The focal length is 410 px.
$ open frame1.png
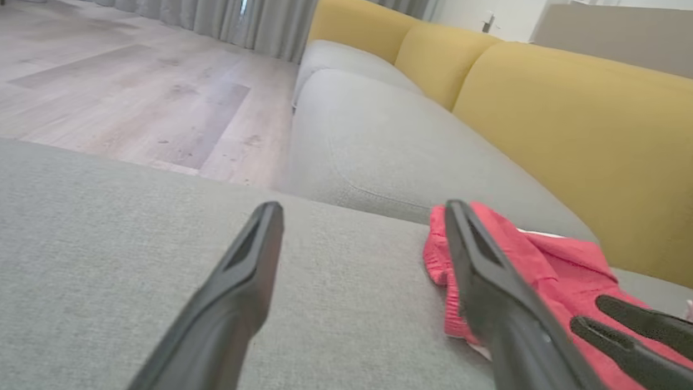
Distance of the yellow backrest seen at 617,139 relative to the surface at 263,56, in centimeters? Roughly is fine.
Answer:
approximately 302 centimetres
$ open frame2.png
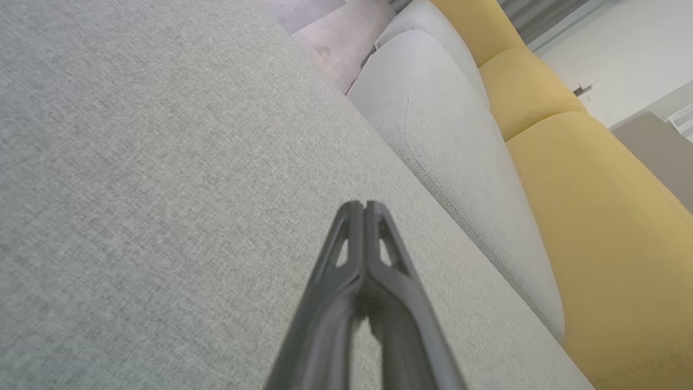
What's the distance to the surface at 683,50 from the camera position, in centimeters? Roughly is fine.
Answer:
approximately 178 centimetres
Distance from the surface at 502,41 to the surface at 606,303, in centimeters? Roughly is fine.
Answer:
approximately 219 centimetres
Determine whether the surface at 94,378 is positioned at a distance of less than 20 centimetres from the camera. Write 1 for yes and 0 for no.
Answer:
1
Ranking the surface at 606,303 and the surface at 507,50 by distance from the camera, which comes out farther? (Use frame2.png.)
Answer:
the surface at 507,50
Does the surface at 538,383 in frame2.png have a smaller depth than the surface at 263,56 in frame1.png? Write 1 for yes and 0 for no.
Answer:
1
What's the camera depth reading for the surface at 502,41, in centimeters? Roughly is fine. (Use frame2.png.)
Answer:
approximately 257 centimetres
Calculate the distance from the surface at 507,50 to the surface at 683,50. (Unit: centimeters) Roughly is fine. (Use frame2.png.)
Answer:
approximately 99 centimetres
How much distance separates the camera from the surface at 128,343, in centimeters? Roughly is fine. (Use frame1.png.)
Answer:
approximately 21 centimetres
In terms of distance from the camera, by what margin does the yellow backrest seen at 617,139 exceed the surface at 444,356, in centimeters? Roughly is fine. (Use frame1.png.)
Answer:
approximately 56 centimetres
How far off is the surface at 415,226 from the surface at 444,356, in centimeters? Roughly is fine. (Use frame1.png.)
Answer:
approximately 21 centimetres
